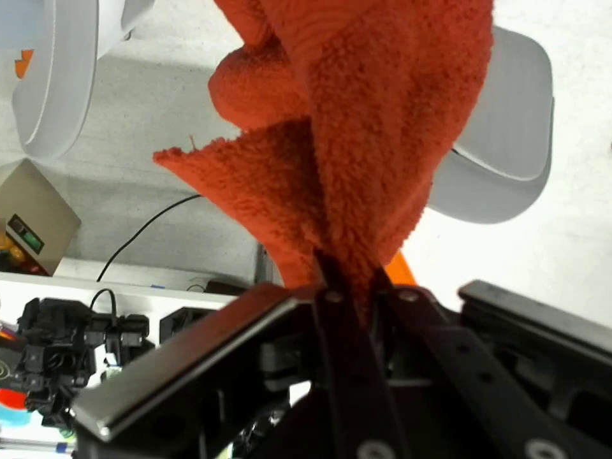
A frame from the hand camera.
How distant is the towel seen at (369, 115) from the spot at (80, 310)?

Around 803 mm, point to point.

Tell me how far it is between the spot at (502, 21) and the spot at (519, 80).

Close to 871 mm.

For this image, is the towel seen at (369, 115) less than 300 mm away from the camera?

yes

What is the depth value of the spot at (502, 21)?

Maybe 1182 mm.

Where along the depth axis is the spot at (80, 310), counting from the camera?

Depth: 807 mm.

